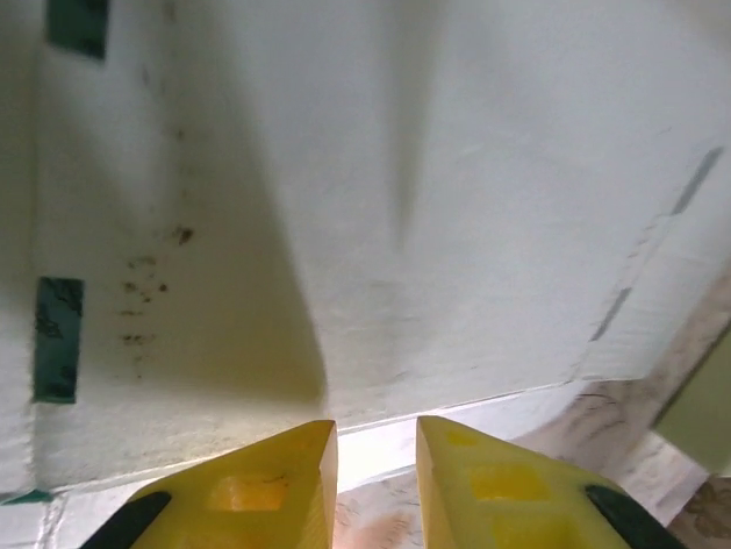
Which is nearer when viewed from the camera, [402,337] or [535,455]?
[535,455]

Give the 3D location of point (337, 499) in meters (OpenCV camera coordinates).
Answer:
(-0.009, 0.071, 0.143)

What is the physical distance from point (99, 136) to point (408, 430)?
4.47 inches

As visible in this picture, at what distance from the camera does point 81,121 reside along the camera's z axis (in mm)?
63

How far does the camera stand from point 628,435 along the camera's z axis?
0.284 m

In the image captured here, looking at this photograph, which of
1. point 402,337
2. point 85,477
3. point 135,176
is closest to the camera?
point 135,176

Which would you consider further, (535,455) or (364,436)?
(364,436)

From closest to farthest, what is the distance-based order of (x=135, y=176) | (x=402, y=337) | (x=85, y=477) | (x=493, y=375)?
(x=135, y=176) < (x=85, y=477) < (x=402, y=337) < (x=493, y=375)

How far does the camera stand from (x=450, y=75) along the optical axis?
0.087 m

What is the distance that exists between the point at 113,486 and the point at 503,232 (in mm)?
106

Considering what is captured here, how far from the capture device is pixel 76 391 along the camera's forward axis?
0.265ft

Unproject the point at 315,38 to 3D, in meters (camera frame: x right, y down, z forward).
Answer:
(-0.008, -0.038, 0.073)

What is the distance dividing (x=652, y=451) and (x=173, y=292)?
383 mm

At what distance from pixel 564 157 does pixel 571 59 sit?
0.023 meters

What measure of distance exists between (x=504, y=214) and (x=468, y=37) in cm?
4.3

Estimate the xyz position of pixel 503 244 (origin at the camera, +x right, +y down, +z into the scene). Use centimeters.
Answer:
(3.6, -0.8, 11.8)

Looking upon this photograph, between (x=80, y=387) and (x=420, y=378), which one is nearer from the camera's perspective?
(x=80, y=387)

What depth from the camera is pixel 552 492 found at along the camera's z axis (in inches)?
2.50

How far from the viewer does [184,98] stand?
68 mm

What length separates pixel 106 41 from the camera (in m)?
0.061

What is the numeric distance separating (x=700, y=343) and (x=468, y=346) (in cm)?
22.6

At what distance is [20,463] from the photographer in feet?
0.269

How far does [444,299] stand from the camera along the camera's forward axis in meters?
0.117
